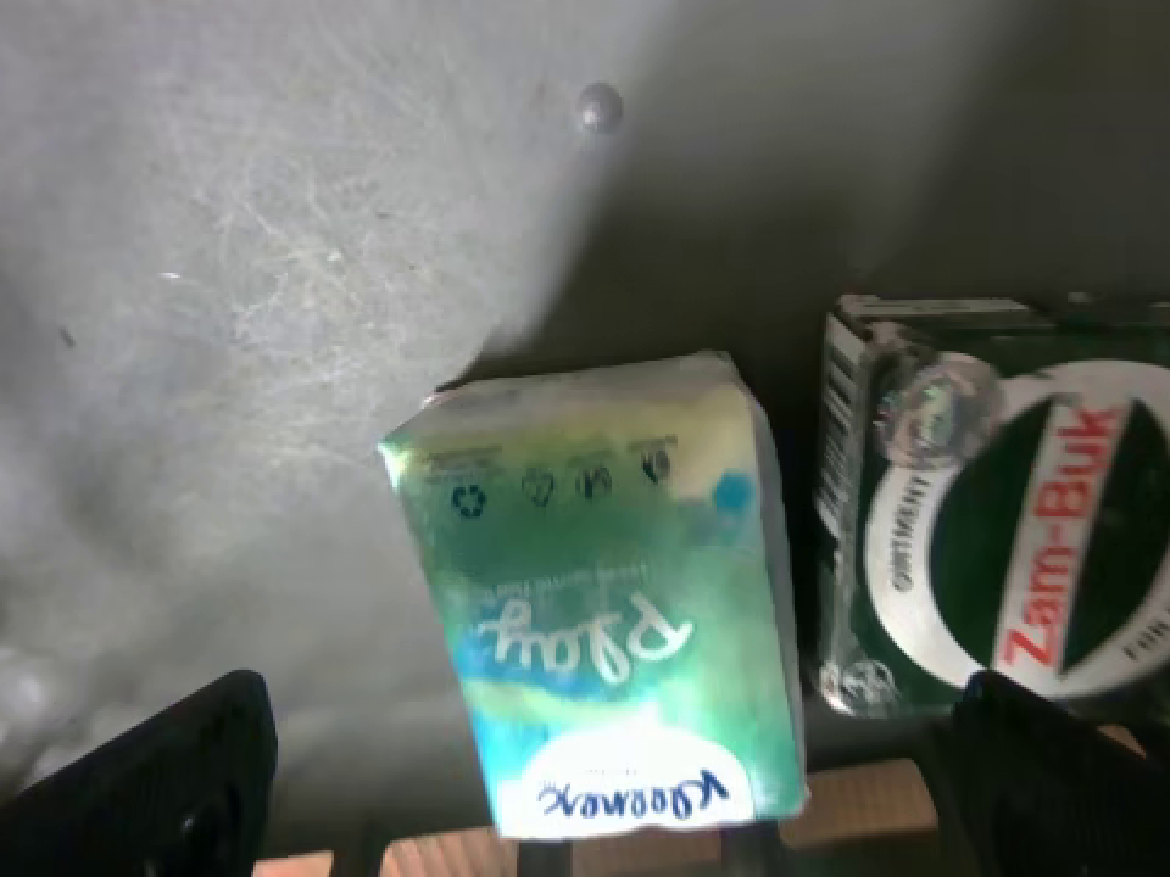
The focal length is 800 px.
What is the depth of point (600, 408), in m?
0.106
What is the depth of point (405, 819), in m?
0.151
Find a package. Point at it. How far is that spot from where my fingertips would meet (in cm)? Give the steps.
Where the fingertips would meet: pixel (596, 719), depth ≈ 9.5 cm
Package: pixel (586, 483), depth ≈ 10.4 cm
Forward = object depth − fingertip depth = 10.4 − 9.5 = 0.9 cm
Right of the fingertips ≈ -0.1 cm
Down from the fingertips ≈ -2.8 cm
Distance = √(forward² + right² + down²) = √(0.9² + (-0.1)² + (-2.8)²) = 2.9 cm
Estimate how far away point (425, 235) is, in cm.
12.1
